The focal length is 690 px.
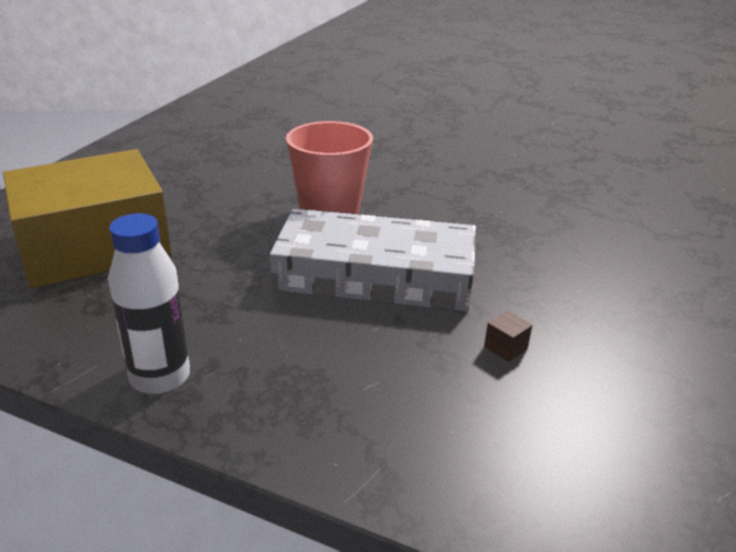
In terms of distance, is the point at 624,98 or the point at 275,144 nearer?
the point at 275,144

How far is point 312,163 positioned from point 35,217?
0.248m

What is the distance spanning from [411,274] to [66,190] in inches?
12.46

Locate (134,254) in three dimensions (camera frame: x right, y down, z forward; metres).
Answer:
(-0.151, -0.014, 0.440)

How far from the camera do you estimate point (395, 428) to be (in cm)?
47.5

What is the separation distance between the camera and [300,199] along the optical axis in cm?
69.2

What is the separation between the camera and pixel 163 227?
2.063 feet

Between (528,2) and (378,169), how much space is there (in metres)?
0.978

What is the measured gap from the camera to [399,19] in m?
1.452

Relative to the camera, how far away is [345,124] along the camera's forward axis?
27.80 inches

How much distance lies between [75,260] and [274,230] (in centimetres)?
19.4

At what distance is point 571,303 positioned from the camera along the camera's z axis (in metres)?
0.607

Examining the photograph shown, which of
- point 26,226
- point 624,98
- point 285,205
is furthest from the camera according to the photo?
point 624,98

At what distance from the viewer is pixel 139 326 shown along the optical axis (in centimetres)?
46.0

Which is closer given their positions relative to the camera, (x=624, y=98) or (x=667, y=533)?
(x=667, y=533)

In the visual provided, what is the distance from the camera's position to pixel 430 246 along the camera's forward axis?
0.605 metres

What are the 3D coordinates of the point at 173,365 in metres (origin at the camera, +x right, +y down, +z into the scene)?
(-0.139, 0.064, 0.488)
